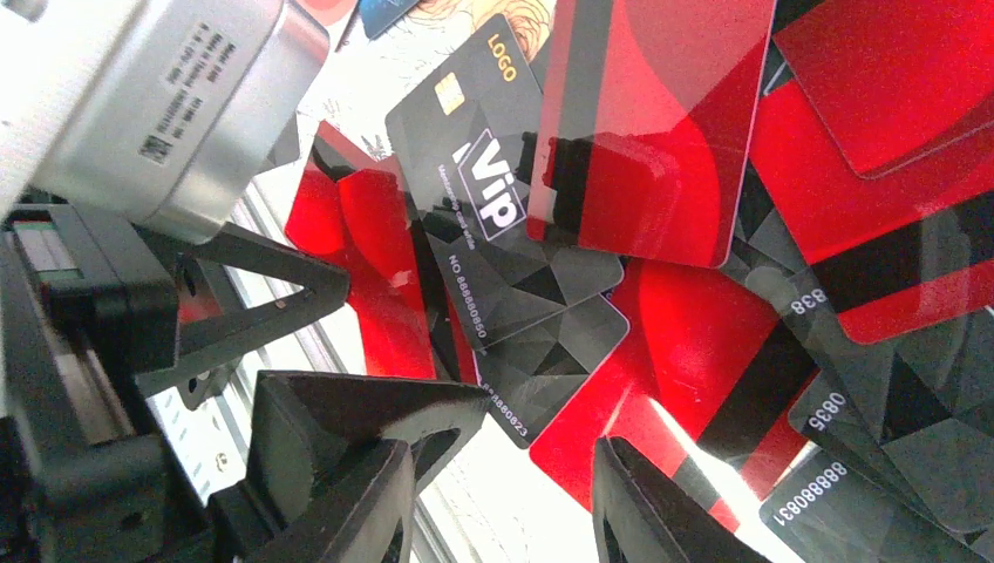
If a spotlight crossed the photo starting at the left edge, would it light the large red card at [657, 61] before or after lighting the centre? After.
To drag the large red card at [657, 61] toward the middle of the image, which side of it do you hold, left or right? Left.
